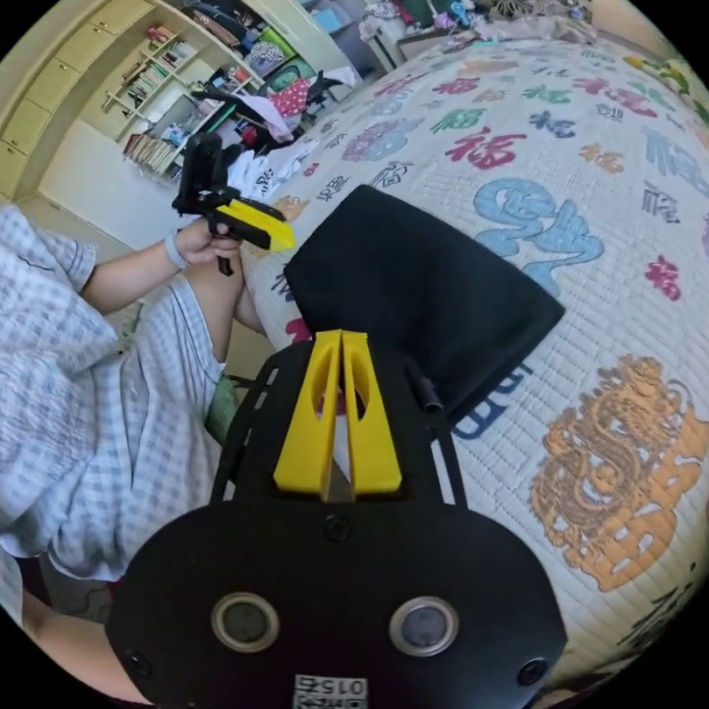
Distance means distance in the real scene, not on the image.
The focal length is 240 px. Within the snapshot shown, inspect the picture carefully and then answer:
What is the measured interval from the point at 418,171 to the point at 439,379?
28.3cm

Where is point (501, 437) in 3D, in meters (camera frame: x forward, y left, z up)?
(0.150, -0.103, -0.059)

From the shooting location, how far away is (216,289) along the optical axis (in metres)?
0.426

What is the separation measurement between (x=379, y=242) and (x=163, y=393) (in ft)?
1.032

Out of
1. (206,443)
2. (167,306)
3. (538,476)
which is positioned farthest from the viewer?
(167,306)

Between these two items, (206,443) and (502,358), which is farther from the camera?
(206,443)

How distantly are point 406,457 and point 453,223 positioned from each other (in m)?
0.238

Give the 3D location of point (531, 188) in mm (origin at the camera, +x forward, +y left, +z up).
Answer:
(176, -185, 165)

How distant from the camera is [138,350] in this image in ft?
0.889

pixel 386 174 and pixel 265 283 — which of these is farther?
pixel 265 283

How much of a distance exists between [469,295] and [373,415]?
13.4 centimetres

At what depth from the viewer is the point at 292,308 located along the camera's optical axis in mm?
317

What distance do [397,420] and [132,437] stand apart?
276mm

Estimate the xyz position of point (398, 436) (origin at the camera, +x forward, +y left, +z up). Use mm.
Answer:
(72, -13, -25)

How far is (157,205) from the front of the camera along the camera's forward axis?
167.8cm

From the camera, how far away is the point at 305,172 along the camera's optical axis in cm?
45.6

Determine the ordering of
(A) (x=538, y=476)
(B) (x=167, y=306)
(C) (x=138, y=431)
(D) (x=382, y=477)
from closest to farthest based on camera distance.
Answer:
(D) (x=382, y=477) → (A) (x=538, y=476) → (C) (x=138, y=431) → (B) (x=167, y=306)

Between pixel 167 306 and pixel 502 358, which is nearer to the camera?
pixel 502 358

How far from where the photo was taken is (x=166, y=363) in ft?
0.963

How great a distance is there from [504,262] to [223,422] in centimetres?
38.8

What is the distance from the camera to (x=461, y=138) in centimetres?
24.4

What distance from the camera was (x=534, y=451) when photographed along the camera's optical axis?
134mm

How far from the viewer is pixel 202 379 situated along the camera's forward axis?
1.140ft
